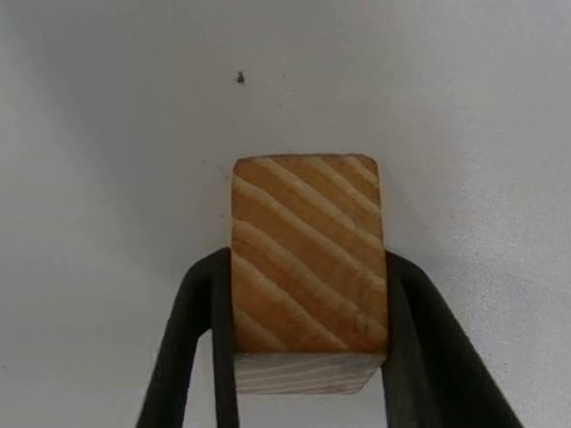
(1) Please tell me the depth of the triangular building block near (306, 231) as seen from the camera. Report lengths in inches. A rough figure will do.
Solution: 4
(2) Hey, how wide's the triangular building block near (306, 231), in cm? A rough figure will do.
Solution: 2
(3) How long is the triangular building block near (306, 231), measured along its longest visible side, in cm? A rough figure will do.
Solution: 4
